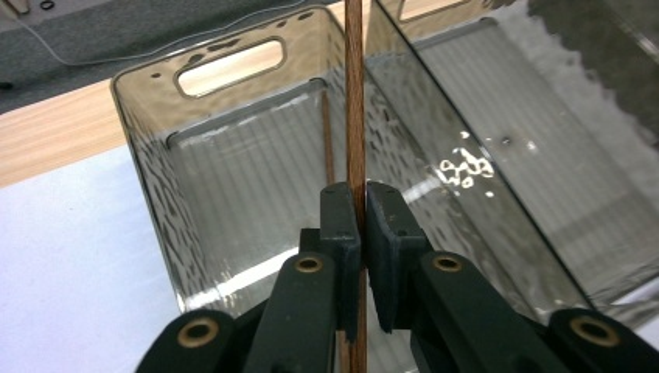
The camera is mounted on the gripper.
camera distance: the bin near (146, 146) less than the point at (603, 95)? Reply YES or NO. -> YES
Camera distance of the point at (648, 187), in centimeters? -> 26.4 cm
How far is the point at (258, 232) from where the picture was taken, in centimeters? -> 25.3 cm
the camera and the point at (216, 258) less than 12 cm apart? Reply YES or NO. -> NO
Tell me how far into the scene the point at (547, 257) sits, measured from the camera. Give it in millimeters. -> 178 mm
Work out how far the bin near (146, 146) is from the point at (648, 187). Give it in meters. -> 0.375 m
